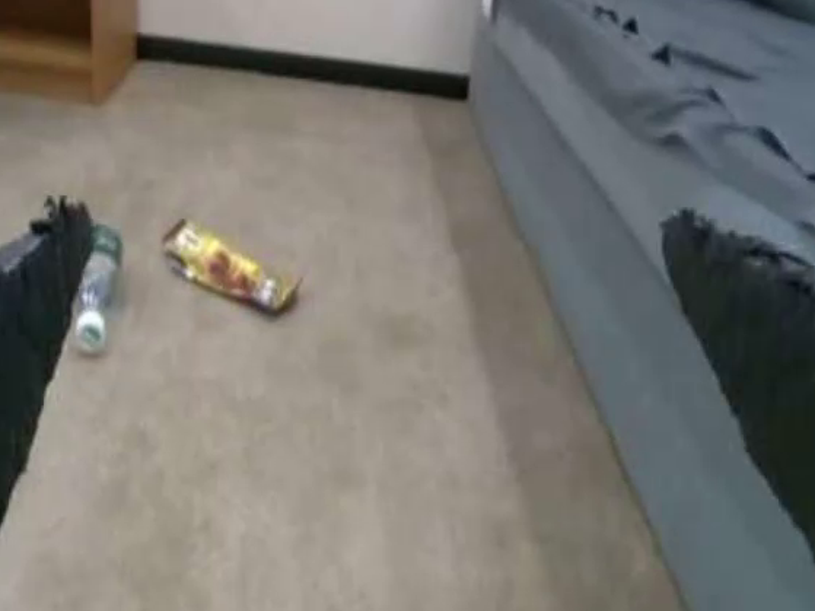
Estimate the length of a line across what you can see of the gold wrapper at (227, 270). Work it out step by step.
True span: about 20.5 cm
Endpoints: (164, 237), (292, 304)
Span in pixels = sqrt((292 - 164)^2 + (304 - 237)^2) = 144 px
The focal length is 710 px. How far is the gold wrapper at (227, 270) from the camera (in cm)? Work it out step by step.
Depth = focal length * true span / span in pixels = 710 * 20.5 / 144 = 101.1 cm
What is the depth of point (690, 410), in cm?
60.2
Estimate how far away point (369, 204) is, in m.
1.210
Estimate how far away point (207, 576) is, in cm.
58.7
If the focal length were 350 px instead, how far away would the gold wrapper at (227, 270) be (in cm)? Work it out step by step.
Depth = focal length * true span / span in pixels = 350 * 20.5 / 144 = 49.8 cm
